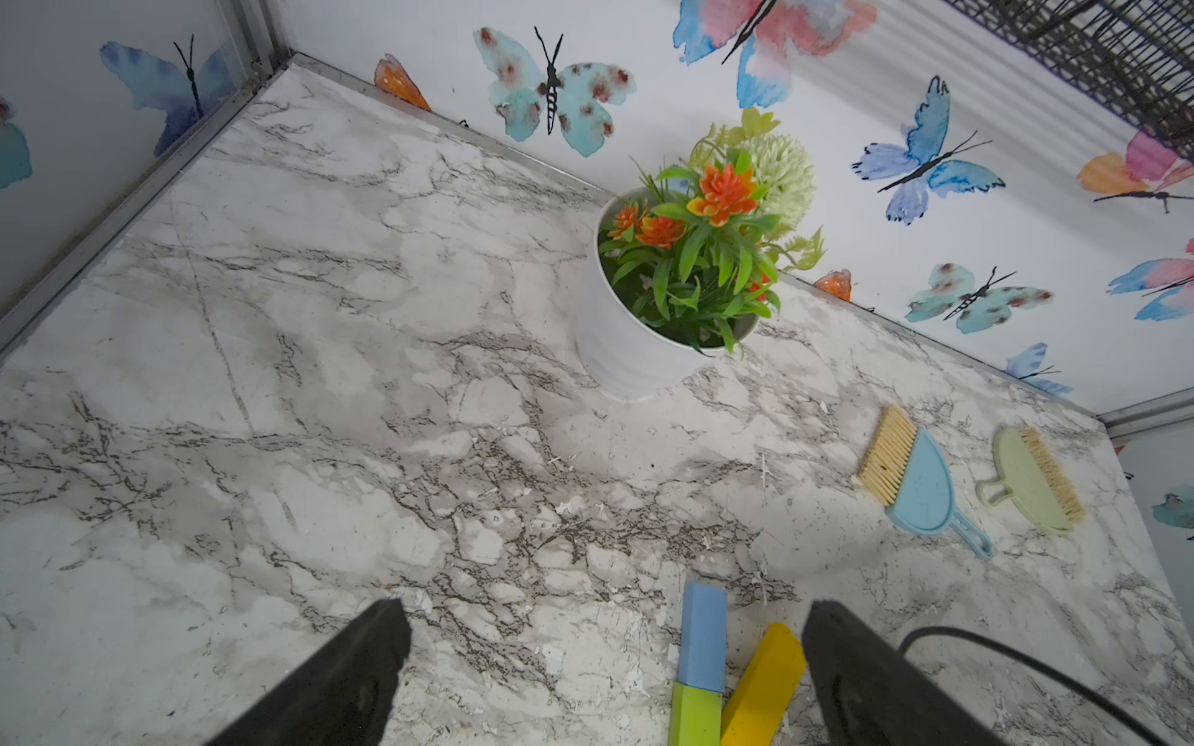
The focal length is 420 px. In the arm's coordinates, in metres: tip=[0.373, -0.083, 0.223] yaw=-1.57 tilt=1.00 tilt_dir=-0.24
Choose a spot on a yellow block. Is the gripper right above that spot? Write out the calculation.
Yellow block: at (752, 716)
Spot straight below the gripper: (492, 617)
Offset right in the image ≈ 0.176 m
Offset up in the image ≈ -0.055 m
Image right, in the arm's axes = (cos(yaw), sin(yaw)) = (cos(-1.57), sin(-1.57)) = (0.001, -1.000)
Image up, in the arm's axes = (-sin(yaw), cos(yaw)) = (1.000, 0.001)
Move = offset right * image right + offset up * image up = 0.176 * (0.001, -1.000) + (-0.055) * (1.000, 0.001) = (-0.055, -0.176) m
Target = tip + move = (0.373, -0.083) + (-0.055, -0.176) = (0.318, -0.259) m
Length of the move = sqrt((-0.055)^2 + (-0.176)^2) = 0.184 m
Lined up (within 0.02 m)? 0.184 >= 0.02, so no
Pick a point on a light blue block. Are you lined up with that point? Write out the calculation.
Light blue block: at (703, 623)
Spot straight below the gripper: (492, 617)
Offset right in the image ≈ 0.144 m
Offset up in the image ≈ -0.003 m
Image right, in the arm's axes = (cos(yaw), sin(yaw)) = (cos(-1.57), sin(-1.57)) = (0.001, -1.000)
Image up, in the arm's axes = (-sin(yaw), cos(yaw)) = (1.000, 0.001)
Move = offset right * image right + offset up * image up = 0.144 * (0.001, -1.000) + (-0.003) * (1.000, 0.001) = (-0.003, -0.144) m
Target = tip + move = (0.373, -0.083) + (-0.003, -0.144) = (0.370, -0.227) m
Length of the move = sqrt((-0.003)^2 + (-0.144)^2) = 0.144 m
Lined up (within 0.02 m)? 0.144 >= 0.02, so no
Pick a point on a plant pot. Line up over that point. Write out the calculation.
Plant pot: at (632, 359)
Spot straight below the gripper: (492, 617)
Offset right in the image ≈ 0.066 m
Offset up in the image ≈ 0.146 m
Image right, in the arm's axes = (cos(yaw), sin(yaw)) = (cos(-1.57), sin(-1.57)) = (0.001, -1.000)
Image up, in the arm's axes = (-sin(yaw), cos(yaw)) = (1.000, 0.001)
Move = offset right * image right + offset up * image up = 0.066 * (0.001, -1.000) + 0.146 * (1.000, 0.001) = (0.146, -0.066) m
Target = tip + move = (0.373, -0.083) + (0.146, -0.066) = (0.519, -0.149) m
Length of the move = sqrt(0.146^2 + (-0.066)^2) = 0.160 m
Already lined up (within 0.02 m)? 0.160 >= 0.02, so no
